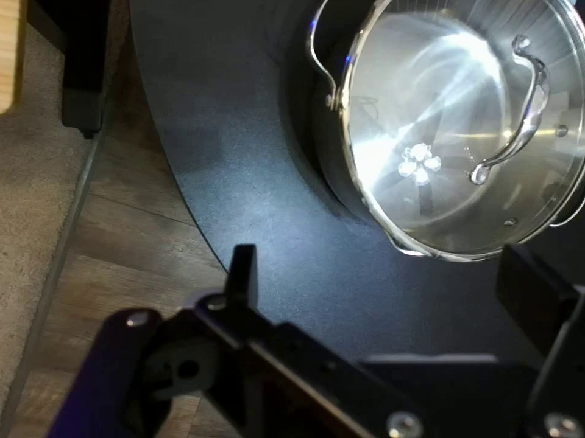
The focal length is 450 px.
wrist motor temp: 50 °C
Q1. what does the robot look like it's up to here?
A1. reaching for a lidded pot

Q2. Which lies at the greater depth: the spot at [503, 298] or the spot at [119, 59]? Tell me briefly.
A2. Looks like the spot at [119, 59].

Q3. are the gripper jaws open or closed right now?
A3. The jaws are open, with a wide gap between them.

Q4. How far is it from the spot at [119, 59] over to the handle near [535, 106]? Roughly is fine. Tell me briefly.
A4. About 100 cm.

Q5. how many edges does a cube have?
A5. 12 edges

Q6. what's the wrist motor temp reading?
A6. The wrist motor is at 50 °C.

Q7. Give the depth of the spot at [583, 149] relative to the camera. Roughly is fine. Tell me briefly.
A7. Depth: 41 cm.

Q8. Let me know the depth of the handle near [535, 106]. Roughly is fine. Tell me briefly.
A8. 32 cm.

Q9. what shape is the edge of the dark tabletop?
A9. curved, like a round table

